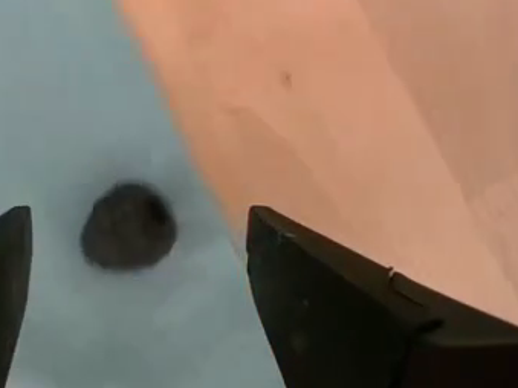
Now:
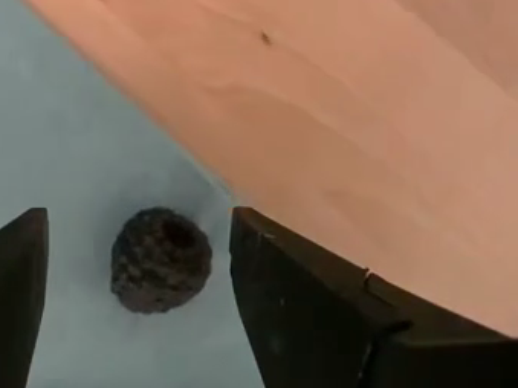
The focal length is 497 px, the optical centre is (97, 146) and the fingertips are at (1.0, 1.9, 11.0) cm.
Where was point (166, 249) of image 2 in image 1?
[145, 221]
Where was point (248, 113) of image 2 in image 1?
[249, 136]
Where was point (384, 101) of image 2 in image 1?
[361, 165]
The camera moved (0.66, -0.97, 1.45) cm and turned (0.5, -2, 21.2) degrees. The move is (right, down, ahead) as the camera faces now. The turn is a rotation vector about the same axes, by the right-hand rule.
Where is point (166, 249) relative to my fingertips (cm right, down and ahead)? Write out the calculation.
Match in image 1: (145, 221)
Lens distortion: small
Corrected for the turn = (145, 221) rotated by (-0.5, 2, -21.2) degrees = (187, 200)
Shift in y = 200 − 249 = -49 px
Pixels from centre = 200 − 146 = 54 px
Depth = (focal length × move down − pixels from centre × move ahead) / shift = (497 × (-0.97) − 54 × 1.45) / (-49) = (-482.09 − 78.3) / (-49) = -560.39 / (-49) = 11.4 cm
Right of the camera = (x − centre x) × depth / focal length = (166 − 97) × 11.4 / 497 = 1.6 cm
Down from the camera = (y − centre y) × depth / focal length = (249 − 146) × 11.4 / 497 = 2.4 cm
From the fingertips = (right, down, depth) − fingertips = (1.6, 2.4, 11.4) − (1.0, 1.9, 11.0) = (0.6, 0.5, 0.4) cm
Would closing now pinch that exact spot? yes
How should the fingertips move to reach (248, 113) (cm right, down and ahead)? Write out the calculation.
Match in image 1: (249, 136)
Lens distortion: small
Corrected for the turn = (249, 136) rotated by (-0.5, 2, -21.2) degrees = (254, 82)
Shift in y = 82 − 113 = -31 px
Pixels from centre = 82 − 146 = -64 px
Depth = (focal length × move down − pixels from centre × move ahead) / shift = (497 × (-0.97) − (-64) × 1.45) / (-31) = (-482.09 − (-92.8)) / (-31) = -389.29 / (-31) = 12.6 cm
Right of the camera = (x − centre x) × depth / focal length = (248 − 97) × 12.6 / 497 = 3.8 cm
Down from the camera = (y − centre y) × depth / focal length = (113 − 146) × 12.6 / 497 = -0.8 cm
From the fingertips = (right, down, depth) − fingertips = (3.8, -0.8, 12.6) − (1.0, 1.9, 11.0) = (2.8, -2.7, 1.6) cm
Would closing now pinch that exact spot? no
